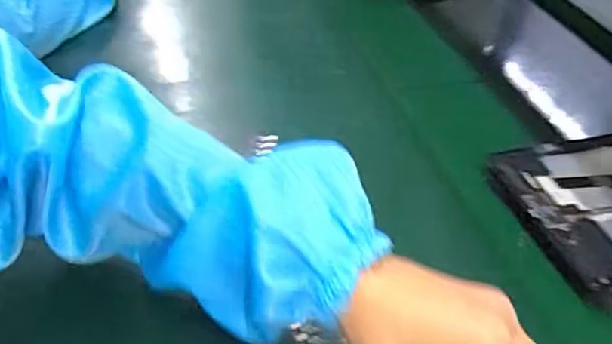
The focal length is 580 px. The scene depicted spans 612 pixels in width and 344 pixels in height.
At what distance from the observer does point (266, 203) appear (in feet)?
0.961

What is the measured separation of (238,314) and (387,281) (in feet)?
0.291

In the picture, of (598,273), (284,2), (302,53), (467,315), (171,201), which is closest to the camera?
(467,315)

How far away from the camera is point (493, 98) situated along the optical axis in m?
0.619

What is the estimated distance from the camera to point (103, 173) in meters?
0.320

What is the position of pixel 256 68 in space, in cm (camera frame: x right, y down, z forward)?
(-5.8, -12.1, 67.9)

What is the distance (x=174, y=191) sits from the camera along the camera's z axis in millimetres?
311

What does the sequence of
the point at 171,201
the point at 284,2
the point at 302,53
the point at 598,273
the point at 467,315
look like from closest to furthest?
the point at 467,315
the point at 171,201
the point at 598,273
the point at 302,53
the point at 284,2

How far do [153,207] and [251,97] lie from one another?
0.364 m

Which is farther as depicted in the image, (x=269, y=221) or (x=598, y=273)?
(x=598, y=273)

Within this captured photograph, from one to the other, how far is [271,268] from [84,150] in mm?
123

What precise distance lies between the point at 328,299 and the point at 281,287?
0.024 meters

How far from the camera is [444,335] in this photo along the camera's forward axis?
0.278m

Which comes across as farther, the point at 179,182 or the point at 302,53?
the point at 302,53

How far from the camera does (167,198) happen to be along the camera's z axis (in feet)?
1.021

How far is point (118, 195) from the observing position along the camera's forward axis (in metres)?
0.319

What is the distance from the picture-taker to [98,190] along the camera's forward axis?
321 millimetres

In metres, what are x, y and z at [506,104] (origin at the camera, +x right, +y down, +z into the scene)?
(0.213, -0.072, 0.621)

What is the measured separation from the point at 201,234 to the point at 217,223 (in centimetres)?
1.3

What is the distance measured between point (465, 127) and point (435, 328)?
337mm

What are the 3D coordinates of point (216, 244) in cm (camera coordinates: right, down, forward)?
(-4.8, 3.9, 31.6)

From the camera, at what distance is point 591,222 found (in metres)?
0.447
